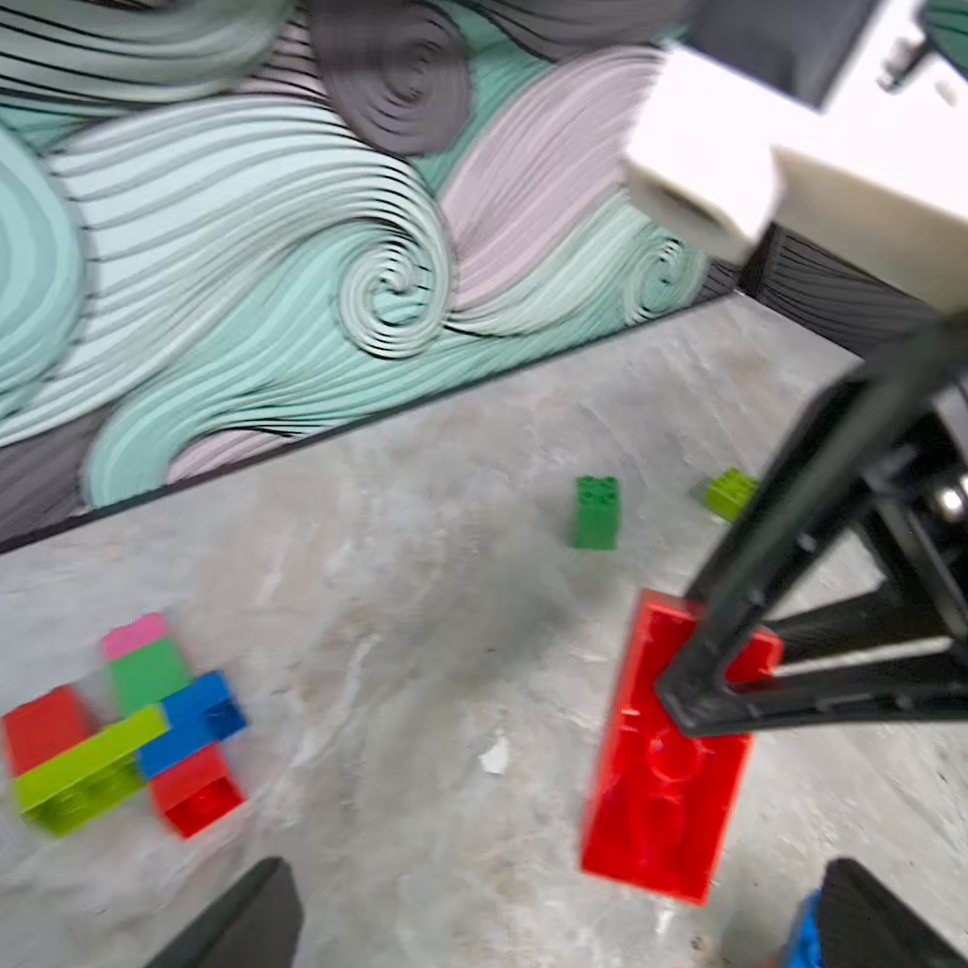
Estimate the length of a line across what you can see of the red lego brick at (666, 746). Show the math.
Real size: about 3.6 cm
Opposite edges: (605, 730), (746, 768)
Size in pixels = sqrt((746 - 605)^2 + (768 - 730)^2) = 146 px
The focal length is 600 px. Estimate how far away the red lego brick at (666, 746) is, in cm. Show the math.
Distance from the camera = focal length * real size / size in pixels = 600 * 3.6 / 146 = 14.8 cm
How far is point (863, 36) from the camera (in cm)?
10.5
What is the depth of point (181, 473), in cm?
50.2
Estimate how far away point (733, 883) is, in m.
0.301
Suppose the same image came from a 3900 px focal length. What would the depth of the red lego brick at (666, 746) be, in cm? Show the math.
Distance from the camera = focal length * real size / size in pixels = 3900 * 3.6 / 146 = 96.2 cm
